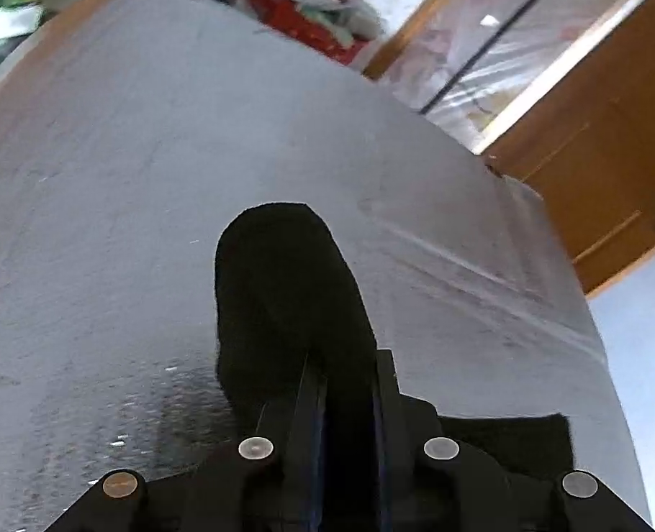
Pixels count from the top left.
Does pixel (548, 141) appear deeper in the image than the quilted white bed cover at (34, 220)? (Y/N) Y
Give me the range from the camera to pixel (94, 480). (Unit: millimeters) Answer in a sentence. Pixel (94, 480) lies at roughly 184 millimeters from the camera.
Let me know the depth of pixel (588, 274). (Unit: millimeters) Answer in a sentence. The distance from the camera to pixel (588, 274) is 1316 millimeters.
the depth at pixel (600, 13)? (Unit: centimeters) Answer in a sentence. From where the picture was taken, pixel (600, 13) is about 149.7 centimeters away.
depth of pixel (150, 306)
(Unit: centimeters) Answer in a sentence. The camera sees pixel (150, 306) at a depth of 26.1 centimeters.
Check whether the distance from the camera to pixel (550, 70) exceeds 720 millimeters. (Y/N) Y
